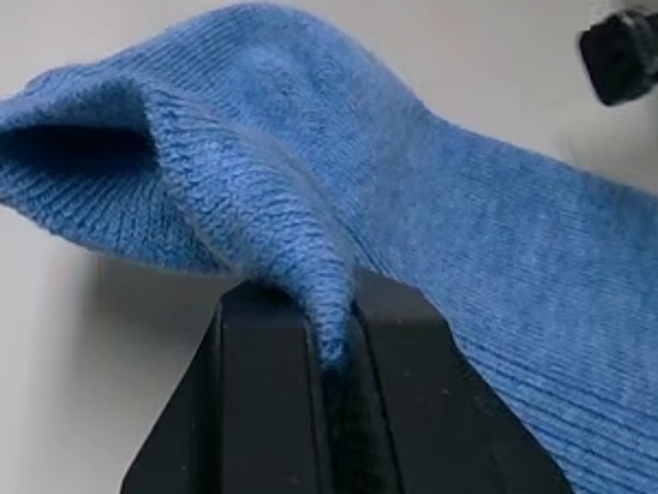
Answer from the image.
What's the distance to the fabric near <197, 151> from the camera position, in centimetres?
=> 9.4 centimetres
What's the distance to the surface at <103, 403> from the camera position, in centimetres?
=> 12.6 centimetres
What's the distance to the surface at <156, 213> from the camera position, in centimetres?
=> 11.3 centimetres
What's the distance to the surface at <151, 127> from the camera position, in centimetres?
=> 9.9 centimetres
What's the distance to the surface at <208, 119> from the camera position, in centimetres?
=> 9.8 centimetres
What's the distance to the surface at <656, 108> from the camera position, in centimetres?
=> 16.8 centimetres
